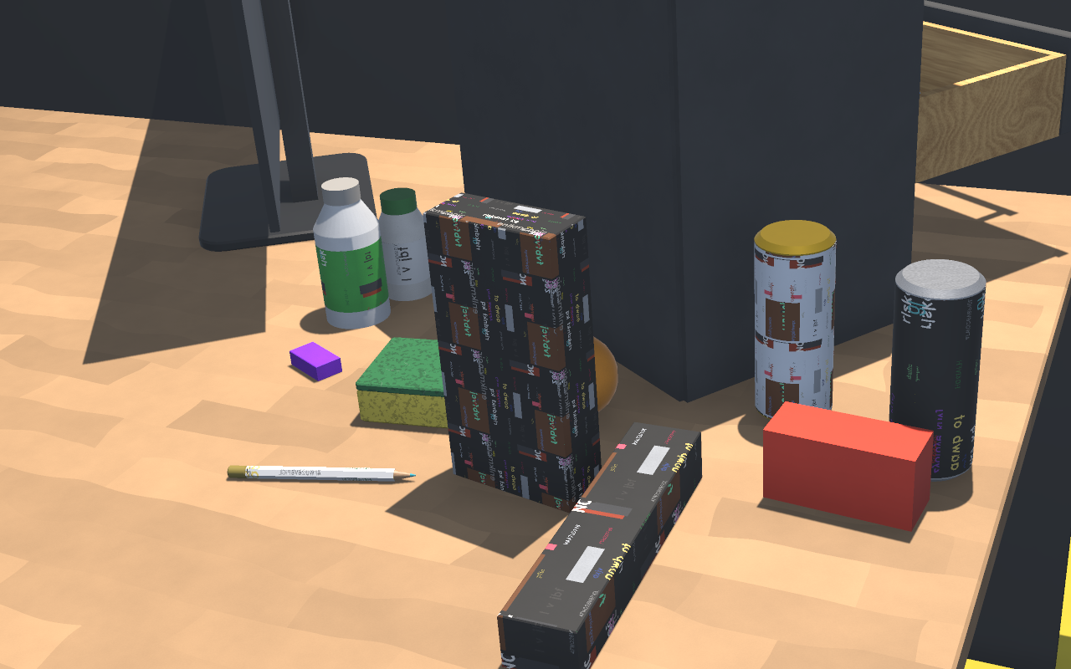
Input: how far between the monitor at <269, 104> and the block at <848, 465>
Output: They're about 64.4 cm apart.
Input: Is it the case that the can at <794, 315> is closer to the camera than the monitor at <269, 104>?
Output: Yes
Input: Which is further off, the box at <515, 346> or the spot at <483, 21>?
Output: The spot at <483, 21> is farther.
Input: Estimate depth: the block at <848, 465>.
Output: Somewhere near 84.7 cm.
Input: depth of the spot at <670, 335> relative to the spot at <935, 328>, how much more
Output: About 15.1 cm further away.
Input: Which is the far one, the spot at <346, 468> or the spot at <368, 178>?
Output: The spot at <368, 178> is further.
Input: So how far is the box at <515, 346> from the can at <794, 315>?
Output: Best guess: 19.4 cm.
